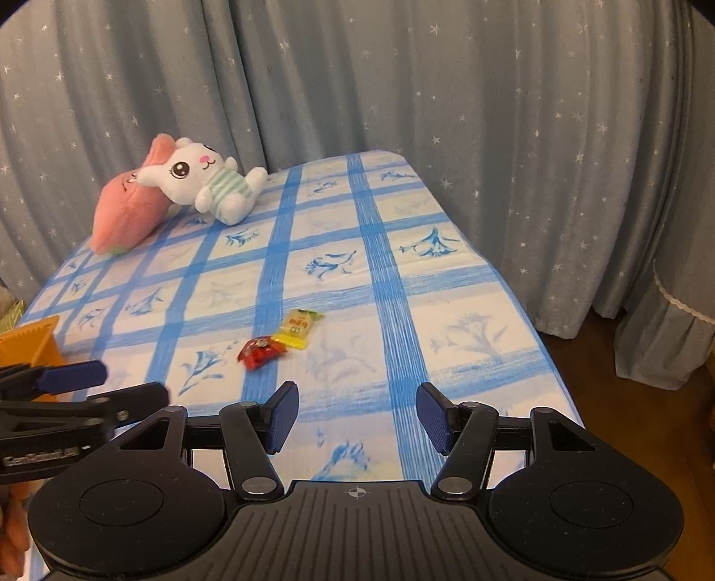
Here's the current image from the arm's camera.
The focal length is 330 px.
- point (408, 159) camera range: 720 millimetres
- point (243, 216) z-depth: 466 millimetres
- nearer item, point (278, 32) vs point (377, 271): Point (377, 271)
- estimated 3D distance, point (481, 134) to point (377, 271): 549 millimetres
